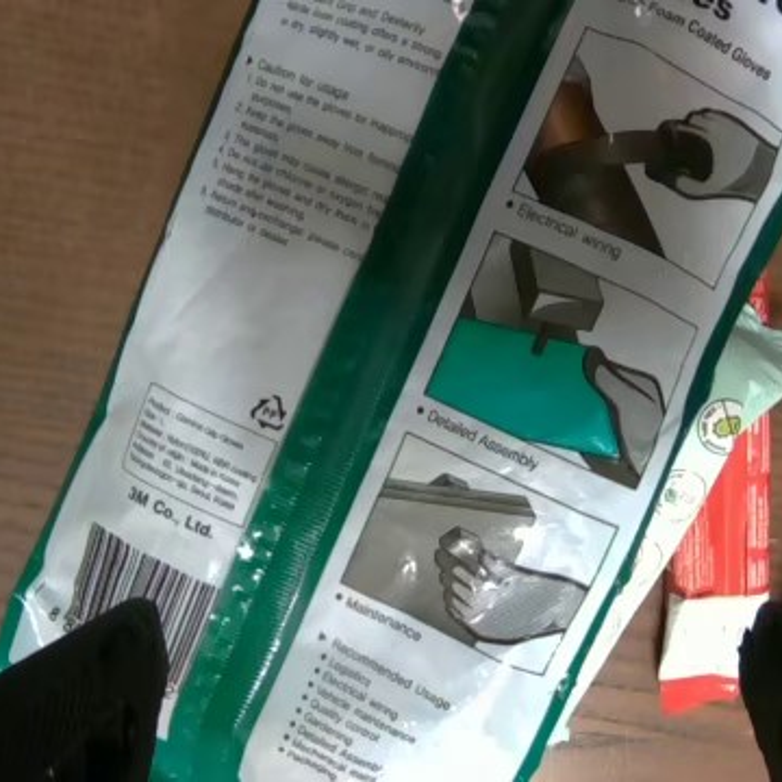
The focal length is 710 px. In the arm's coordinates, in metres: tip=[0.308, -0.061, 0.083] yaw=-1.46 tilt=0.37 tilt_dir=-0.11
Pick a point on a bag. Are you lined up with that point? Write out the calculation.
Bag: at (379, 448)
Where the gripper would land: (421, 527)
Error right in the image ≈ -0.009 m
Error up in the image ≈ 0.016 m
Image right, in the arm's axes = (cos(yaw), sin(yaw)) = (cos(-1.46), sin(-1.46)) = (0.111, -0.994)
Image up, in the arm's axes = (-sin(yaw), cos(yaw)) = (0.994, 0.111)
Move = error right × image right + error up × image up = -0.009 × (0.111, -0.994) + 0.016 × (0.994, 0.111) = (0.015, 0.011) m
Goal = tip + move = (0.308, -0.061) + (0.015, 0.011) = (0.323, -0.050) m
Length of the move = √(0.015² + 0.011²) = 0.019 m
Lined up (within 0.02 m)? 0.019 < 0.02, so yes
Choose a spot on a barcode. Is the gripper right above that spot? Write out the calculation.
Barcode: at (122, 574)
Where the gripper would land: (421, 527)
Error right in the image ≈ -0.069 m
Error up in the image ≈ -0.015 m
Image right, in the arm's axes = (cos(yaw), sin(yaw)) = (cos(-1.46), sin(-1.46)) = (0.111, -0.994)
Image up, in the arm's axes = (-sin(yaw), cos(yaw)) = (0.994, 0.111)
Move = error right × image right + error up × image up = -0.069 × (0.111, -0.994) + (-0.015) × (0.994, 0.111) = (-0.023, 0.067) m
Goal = tip + move = (0.308, -0.061) + (-0.023, 0.067) = (0.285, 0.006) m
Length of the move = √((-0.023)² + 0.067²) = 0.071 m
Lined up (within 0.02 m)? 0.071 ≥ 0.02, so no
